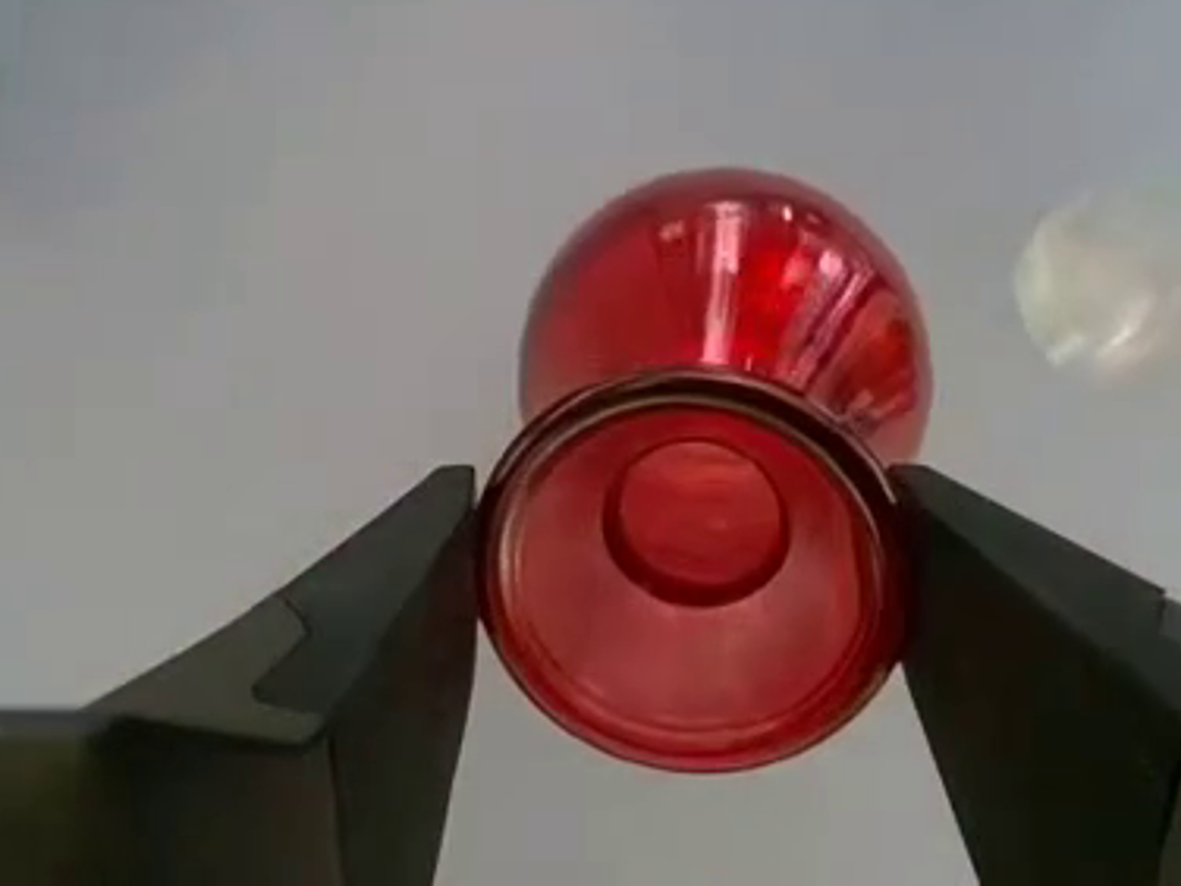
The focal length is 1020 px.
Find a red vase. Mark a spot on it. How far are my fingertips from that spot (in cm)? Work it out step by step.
Where the fingertips would meet: at (681, 509), depth ≈ 11.0 cm
Red vase: at (692, 576), depth ≈ 9.9 cm
Forward = object depth - fingertip depth = 9.9 - 11.0 = -1.1 cm
Right of the fingertips ≈ 0.0 cm
Down from the fingertips ≈ 0.5 cm
Distance = √(forward² + right² + down²) = √((-1.1)² + 0.0² + 0.5²) = 1.2 cm
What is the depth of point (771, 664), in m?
0.097
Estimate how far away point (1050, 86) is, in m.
0.331
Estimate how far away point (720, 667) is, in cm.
9.7
